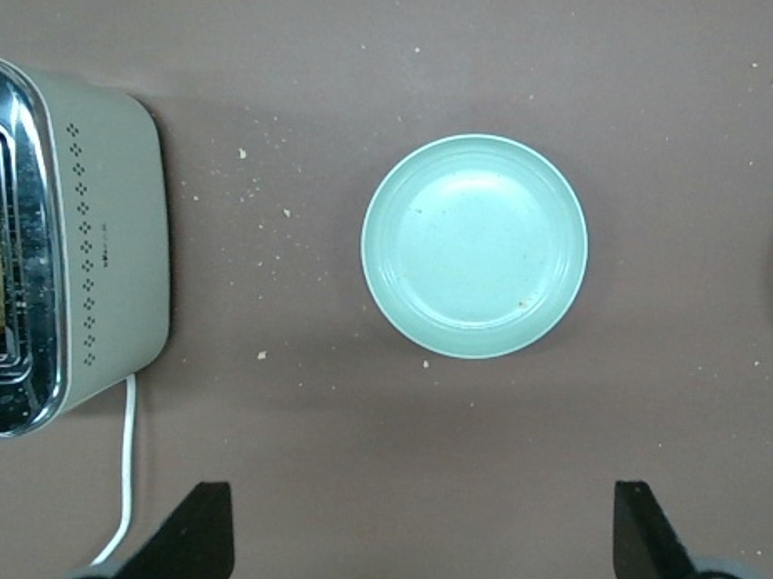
offset from gripper axis to the silver pop-up toaster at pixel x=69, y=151: Left: 9.9 inches, up: 4.1 inches
fingertips to the silver pop-up toaster along approach axis: 10.6 inches
